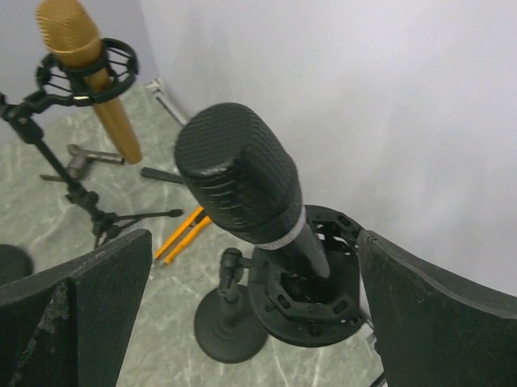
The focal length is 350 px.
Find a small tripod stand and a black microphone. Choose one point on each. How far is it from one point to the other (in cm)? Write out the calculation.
Small tripod stand: at (15, 113), depth ≈ 31.5 cm
Black microphone: at (234, 161), depth ≈ 12.6 cm
Gap in the image plane ≈ 22.4 cm
Depth gap = 31.5 - 12.6 = 18.9 cm
Distance = √(gap in the image plane² + depth gap²) = √(22.4² + 18.9²) = 29.3 cm
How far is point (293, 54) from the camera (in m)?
0.361
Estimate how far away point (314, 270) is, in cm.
22.6
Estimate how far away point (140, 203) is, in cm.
60.1
